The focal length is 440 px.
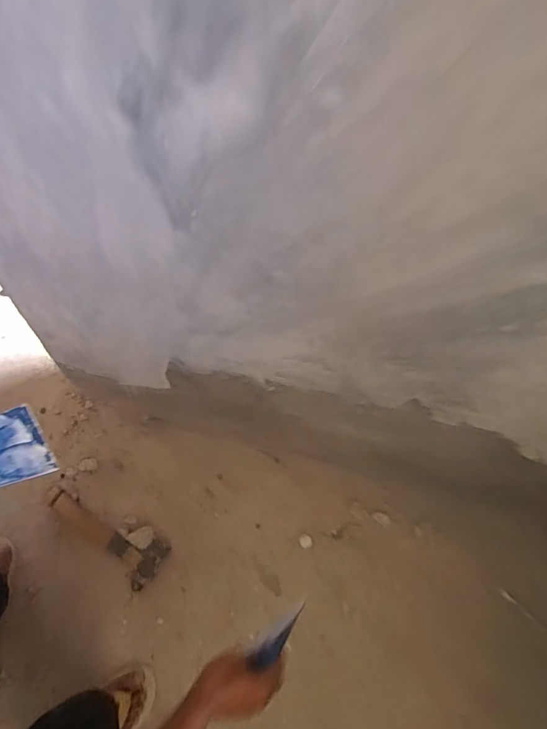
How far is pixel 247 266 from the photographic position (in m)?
0.521

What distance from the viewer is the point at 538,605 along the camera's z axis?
0.883 m

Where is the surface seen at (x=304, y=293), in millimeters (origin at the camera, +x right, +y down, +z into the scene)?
(34, -82, 535)

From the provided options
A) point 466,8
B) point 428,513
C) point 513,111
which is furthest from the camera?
point 428,513

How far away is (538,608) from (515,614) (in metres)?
0.044

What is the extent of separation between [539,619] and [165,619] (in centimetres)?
73.0

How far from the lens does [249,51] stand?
13.13 inches

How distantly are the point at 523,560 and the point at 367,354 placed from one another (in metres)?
0.654

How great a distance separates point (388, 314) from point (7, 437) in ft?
1.764

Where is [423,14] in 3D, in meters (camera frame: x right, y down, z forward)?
(0.090, -0.213, 0.293)

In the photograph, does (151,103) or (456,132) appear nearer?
(456,132)

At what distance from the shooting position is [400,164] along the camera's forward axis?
1.250 ft

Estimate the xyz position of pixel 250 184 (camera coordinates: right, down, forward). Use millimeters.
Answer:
(-23, -167, 426)

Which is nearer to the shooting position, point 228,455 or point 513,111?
point 513,111

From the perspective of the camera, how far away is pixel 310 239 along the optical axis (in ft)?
1.521

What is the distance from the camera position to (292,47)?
0.326m

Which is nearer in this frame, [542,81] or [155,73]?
[542,81]

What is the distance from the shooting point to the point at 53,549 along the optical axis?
34.77 inches

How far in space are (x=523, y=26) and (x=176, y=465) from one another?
92.5 cm

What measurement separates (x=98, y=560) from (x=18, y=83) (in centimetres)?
83.3

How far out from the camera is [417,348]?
565 mm

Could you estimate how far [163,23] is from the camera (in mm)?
333

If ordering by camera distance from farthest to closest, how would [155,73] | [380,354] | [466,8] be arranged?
[380,354]
[155,73]
[466,8]
